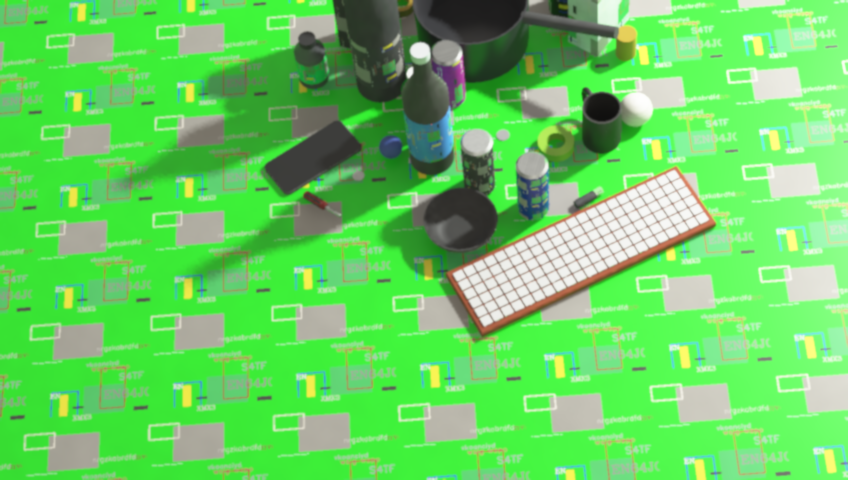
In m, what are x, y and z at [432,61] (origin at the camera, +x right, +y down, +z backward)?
(0.014, -0.299, -3.389)

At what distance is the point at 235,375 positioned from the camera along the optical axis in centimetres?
324.4

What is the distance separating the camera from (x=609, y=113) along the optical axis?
3.420m

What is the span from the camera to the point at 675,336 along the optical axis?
3227mm

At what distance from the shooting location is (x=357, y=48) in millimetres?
3388

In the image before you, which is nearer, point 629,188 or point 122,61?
point 629,188

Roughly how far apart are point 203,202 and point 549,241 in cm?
59.2

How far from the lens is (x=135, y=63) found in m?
3.585

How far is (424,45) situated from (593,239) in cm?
43.1

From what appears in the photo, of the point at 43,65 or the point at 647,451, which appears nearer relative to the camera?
the point at 647,451

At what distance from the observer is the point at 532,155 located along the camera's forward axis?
10.712 feet

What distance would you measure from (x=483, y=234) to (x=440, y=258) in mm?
82

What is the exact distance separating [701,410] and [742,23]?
761 millimetres

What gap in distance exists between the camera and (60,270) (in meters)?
3.370

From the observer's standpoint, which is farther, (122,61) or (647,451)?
(122,61)

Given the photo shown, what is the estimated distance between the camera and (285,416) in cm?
320.0

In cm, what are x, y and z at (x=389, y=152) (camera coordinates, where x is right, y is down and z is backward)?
(-5.8, -14.8, -341.3)
